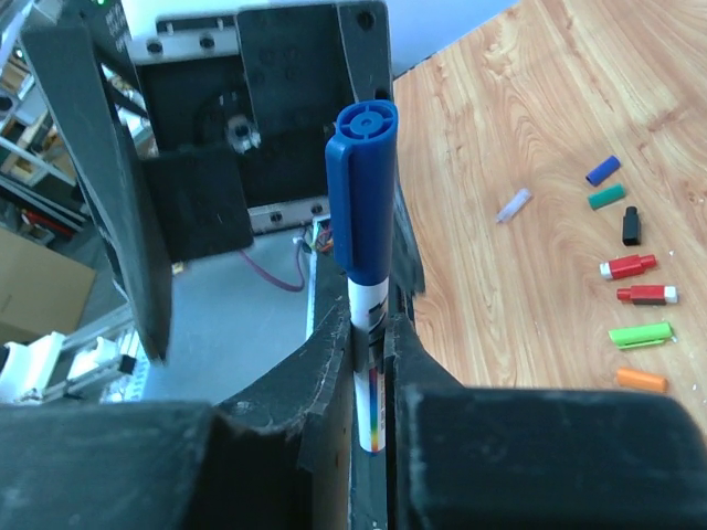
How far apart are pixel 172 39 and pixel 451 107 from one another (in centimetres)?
48.0

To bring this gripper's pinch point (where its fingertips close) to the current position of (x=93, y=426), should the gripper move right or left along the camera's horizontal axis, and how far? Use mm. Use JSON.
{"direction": "left", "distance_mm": 24}

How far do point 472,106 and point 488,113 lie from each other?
1.32 inches

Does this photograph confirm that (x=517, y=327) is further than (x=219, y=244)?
Yes

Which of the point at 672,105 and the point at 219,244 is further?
the point at 672,105

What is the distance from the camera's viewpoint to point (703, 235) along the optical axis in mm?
344

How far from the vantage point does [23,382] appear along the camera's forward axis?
3.007 ft

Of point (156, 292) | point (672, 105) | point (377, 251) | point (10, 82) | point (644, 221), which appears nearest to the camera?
point (377, 251)

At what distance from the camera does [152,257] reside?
6.52 inches

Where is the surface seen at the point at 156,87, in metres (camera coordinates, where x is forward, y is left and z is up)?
(0.202, 0.081, 0.074)

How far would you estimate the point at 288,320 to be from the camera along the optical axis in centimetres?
60.8

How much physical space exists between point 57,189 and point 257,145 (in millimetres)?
4625

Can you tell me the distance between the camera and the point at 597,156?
0.438 m

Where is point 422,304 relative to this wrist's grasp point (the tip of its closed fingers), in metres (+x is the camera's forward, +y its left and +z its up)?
(0.340, -0.067, -0.023)

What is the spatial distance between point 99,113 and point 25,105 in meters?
0.797

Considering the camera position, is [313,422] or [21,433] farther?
[313,422]

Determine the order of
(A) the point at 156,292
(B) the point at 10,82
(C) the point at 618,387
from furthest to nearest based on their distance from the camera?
(B) the point at 10,82 > (C) the point at 618,387 > (A) the point at 156,292

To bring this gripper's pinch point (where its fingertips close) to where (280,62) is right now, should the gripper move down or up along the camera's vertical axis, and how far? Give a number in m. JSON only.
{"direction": "up", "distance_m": 0.101}

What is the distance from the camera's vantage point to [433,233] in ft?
1.722

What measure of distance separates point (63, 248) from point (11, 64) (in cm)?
413.0

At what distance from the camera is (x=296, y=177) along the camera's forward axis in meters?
0.231

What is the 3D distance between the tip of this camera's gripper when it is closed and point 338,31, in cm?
12.2

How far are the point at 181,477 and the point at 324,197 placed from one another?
0.691 ft

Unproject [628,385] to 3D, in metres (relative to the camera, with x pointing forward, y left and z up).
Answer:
(0.328, -0.199, -0.088)

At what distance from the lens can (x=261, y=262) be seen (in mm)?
715

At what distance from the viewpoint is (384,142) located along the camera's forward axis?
0.084 m

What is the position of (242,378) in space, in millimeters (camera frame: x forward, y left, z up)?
(612, 138, -143)
